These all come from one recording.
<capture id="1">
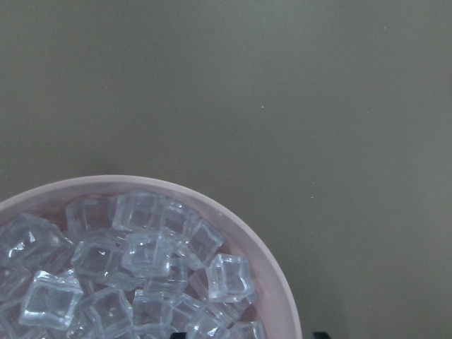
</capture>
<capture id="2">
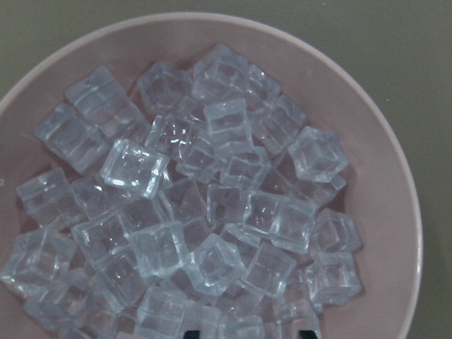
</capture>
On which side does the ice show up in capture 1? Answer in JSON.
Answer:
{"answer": "left"}
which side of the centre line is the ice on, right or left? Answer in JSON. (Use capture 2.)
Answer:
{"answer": "left"}
